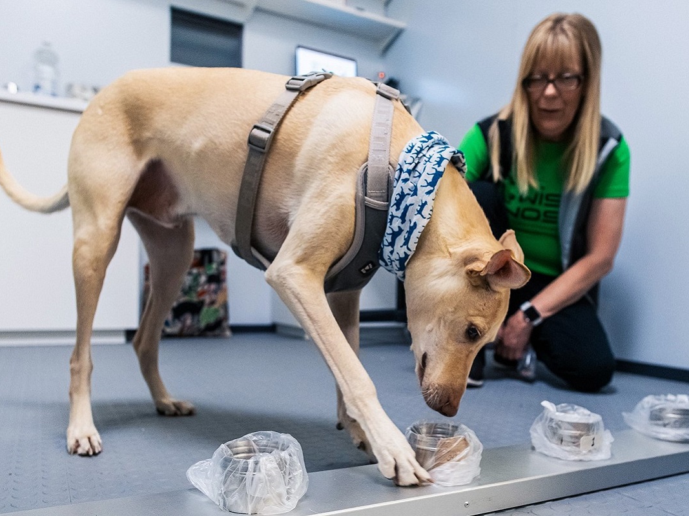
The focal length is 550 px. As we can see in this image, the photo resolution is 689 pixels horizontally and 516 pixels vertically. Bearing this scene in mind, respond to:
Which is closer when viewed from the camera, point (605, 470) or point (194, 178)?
point (605, 470)

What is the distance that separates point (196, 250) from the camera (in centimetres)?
325

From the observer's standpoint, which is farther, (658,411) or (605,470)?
(658,411)

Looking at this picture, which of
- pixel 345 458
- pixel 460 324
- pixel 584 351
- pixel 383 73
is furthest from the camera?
pixel 383 73

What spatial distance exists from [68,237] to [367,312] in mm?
1564

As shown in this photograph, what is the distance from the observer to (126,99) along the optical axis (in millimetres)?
1256

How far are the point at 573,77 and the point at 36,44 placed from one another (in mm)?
2800

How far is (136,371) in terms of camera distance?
206 centimetres

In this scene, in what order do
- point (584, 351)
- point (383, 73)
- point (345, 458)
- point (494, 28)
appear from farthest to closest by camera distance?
point (383, 73) → point (494, 28) → point (584, 351) → point (345, 458)

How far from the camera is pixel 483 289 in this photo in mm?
905

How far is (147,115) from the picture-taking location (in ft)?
4.06

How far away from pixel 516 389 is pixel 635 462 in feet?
2.83

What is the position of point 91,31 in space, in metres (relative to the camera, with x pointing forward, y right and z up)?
(3.20, -1.45, 1.30)

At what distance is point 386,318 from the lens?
316 cm

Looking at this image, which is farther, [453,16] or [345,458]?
[453,16]

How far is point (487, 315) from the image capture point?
2.99 ft

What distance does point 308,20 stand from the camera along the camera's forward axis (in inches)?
152

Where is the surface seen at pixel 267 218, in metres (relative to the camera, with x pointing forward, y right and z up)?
(1.12, -0.16, 0.08)

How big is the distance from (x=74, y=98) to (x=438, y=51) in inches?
87.2

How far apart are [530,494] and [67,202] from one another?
1.25m

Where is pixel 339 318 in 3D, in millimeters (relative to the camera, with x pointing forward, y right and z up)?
(1233, -11, -136)

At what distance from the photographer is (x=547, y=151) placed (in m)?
2.04

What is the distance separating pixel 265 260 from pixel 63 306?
189 cm
